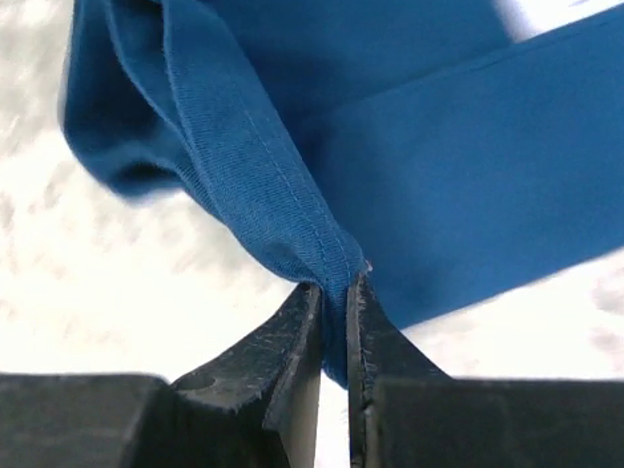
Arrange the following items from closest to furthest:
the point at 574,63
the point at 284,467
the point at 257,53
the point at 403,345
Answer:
the point at 284,467
the point at 403,345
the point at 574,63
the point at 257,53

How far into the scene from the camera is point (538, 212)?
8.94 inches

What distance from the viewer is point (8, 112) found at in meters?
0.277

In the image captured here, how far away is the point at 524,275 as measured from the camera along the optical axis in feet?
0.763

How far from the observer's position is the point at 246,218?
141 mm

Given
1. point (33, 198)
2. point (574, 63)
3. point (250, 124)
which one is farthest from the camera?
point (33, 198)

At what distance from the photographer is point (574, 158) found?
0.220 metres

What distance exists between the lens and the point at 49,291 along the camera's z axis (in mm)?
286

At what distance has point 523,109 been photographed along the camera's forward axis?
222mm

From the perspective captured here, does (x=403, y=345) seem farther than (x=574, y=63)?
No

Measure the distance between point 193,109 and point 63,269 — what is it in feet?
0.572

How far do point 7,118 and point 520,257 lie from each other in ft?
0.867

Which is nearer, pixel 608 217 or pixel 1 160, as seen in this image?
pixel 608 217

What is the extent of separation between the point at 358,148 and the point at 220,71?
0.318 feet

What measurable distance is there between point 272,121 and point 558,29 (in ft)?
0.468

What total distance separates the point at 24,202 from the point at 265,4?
16.1cm

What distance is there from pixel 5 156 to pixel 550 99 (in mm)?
269

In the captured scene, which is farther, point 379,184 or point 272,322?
point 379,184

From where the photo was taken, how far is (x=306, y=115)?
0.240m

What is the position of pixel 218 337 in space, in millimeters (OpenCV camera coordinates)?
(-46, 52, 270)

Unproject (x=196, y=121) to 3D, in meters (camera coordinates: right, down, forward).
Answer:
(-0.032, -0.031, 0.147)

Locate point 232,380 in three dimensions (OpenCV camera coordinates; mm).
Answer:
(-11, 21, 77)

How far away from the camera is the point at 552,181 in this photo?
224 mm
